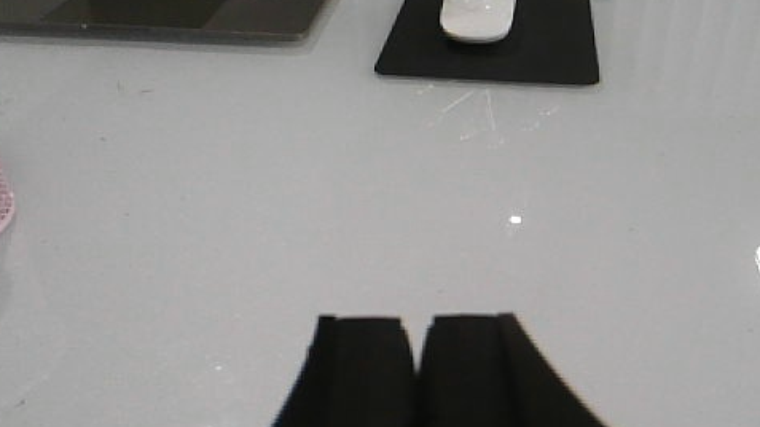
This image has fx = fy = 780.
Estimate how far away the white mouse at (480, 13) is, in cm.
60.7
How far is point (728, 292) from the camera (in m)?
0.37
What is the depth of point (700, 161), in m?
0.47
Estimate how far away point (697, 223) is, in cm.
41.8
